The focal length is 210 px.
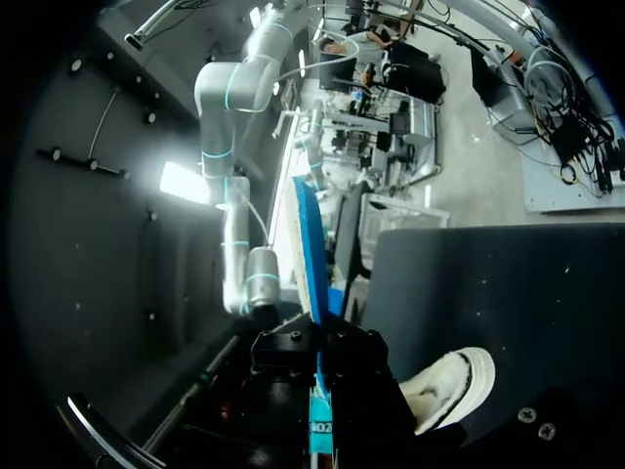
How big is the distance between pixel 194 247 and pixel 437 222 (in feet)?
11.646

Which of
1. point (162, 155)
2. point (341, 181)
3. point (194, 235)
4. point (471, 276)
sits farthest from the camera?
point (341, 181)

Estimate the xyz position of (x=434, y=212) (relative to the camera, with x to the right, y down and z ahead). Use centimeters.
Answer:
(85.8, -21.6, 136.2)

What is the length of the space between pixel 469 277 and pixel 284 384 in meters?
0.282

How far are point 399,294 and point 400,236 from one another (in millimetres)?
159

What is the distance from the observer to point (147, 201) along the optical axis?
71.72 inches

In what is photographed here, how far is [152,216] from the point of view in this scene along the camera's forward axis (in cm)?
195.6

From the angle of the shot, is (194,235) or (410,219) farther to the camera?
(194,235)

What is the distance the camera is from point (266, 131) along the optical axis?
183.08 inches

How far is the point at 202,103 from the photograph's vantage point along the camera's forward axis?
1.121 feet

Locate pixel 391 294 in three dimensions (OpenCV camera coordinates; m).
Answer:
(0.197, 0.145, 0.528)

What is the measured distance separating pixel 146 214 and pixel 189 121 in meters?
1.302

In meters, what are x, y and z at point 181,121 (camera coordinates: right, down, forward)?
(-1.791, -1.556, 1.893)

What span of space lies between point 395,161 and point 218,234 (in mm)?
3545

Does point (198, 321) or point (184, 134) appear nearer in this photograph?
point (184, 134)

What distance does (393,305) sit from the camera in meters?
0.497

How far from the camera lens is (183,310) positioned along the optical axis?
9.351 ft

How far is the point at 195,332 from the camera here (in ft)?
10.747

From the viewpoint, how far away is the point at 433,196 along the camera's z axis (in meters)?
1.617

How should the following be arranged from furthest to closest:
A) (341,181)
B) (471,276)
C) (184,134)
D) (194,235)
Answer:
(341,181) → (194,235) → (184,134) → (471,276)

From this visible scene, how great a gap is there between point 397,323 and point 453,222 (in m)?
1.202

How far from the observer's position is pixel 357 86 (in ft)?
5.513

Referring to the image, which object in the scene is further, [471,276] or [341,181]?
[341,181]
